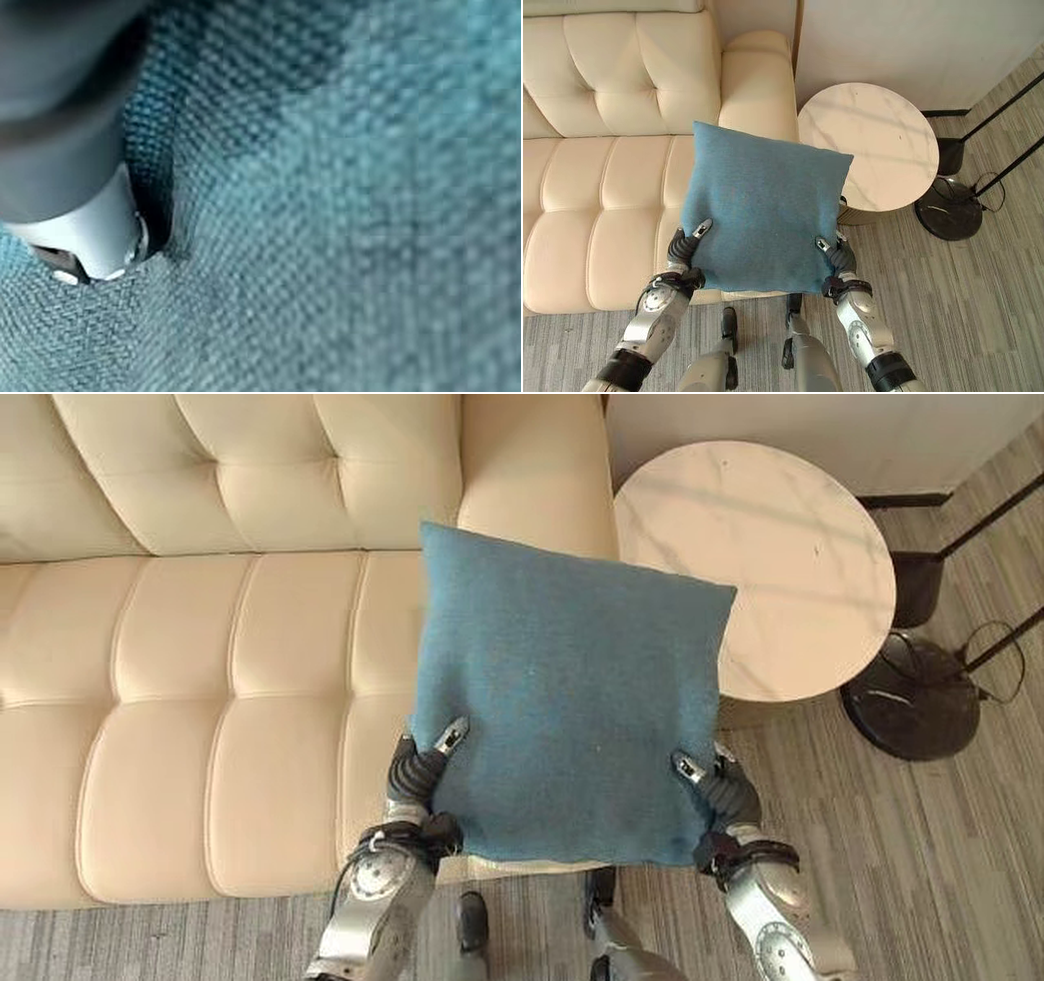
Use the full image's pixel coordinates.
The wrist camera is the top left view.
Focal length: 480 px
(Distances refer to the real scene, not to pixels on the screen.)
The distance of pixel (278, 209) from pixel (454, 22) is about 1.4 inches.
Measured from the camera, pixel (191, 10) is 3.2 inches away.
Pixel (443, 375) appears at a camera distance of 3.0 inches.
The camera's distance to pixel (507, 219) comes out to 2.8 inches.
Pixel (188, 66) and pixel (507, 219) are 2.1 inches apart.
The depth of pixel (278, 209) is 3.4 inches.
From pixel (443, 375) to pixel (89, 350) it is 3.0 inches.
